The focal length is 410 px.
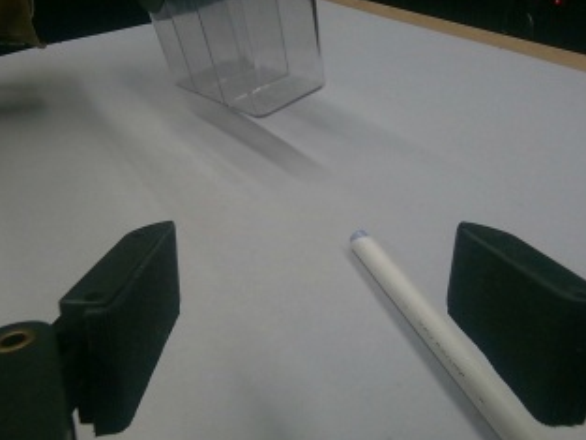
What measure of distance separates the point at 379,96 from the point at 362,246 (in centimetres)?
20.7

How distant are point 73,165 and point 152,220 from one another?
0.10 m

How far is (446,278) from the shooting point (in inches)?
8.29

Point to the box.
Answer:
[248, 53]

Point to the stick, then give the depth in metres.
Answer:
(425, 324), 0.179 metres

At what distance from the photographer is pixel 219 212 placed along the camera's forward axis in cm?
25.4

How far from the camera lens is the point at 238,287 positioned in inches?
8.21

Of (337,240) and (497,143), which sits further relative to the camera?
(497,143)

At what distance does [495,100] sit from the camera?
36.1cm

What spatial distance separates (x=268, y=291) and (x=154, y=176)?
0.14 m

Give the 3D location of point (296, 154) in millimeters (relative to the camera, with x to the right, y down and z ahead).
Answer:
(2, -49, 303)

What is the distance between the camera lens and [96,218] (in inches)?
9.95

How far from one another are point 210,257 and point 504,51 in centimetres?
40.1

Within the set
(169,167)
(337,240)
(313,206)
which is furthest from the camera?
(169,167)

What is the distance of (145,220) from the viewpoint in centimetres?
25.1

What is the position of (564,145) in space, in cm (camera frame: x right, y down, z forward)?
(19.4, -5.4, 30.2)

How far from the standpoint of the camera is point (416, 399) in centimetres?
16.3

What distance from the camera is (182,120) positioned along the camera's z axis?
1.149 ft

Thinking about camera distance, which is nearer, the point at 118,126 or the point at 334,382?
the point at 334,382
